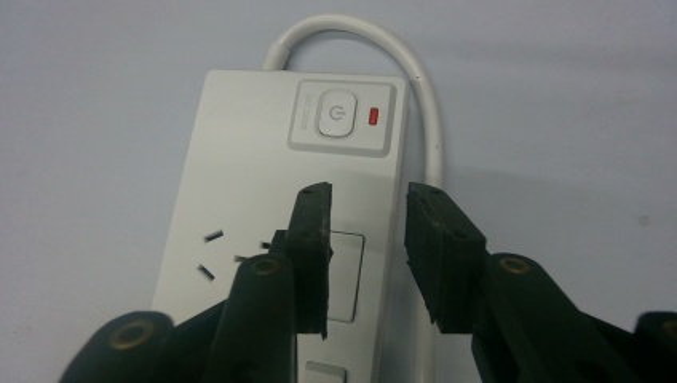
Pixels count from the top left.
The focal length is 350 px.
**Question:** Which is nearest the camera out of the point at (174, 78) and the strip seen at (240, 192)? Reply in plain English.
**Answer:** The strip seen at (240, 192), by the look of it.

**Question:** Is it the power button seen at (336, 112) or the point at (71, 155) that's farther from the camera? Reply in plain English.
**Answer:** The point at (71, 155), I'd say.

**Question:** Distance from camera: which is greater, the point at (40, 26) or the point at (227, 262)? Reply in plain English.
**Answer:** The point at (40, 26) is further.

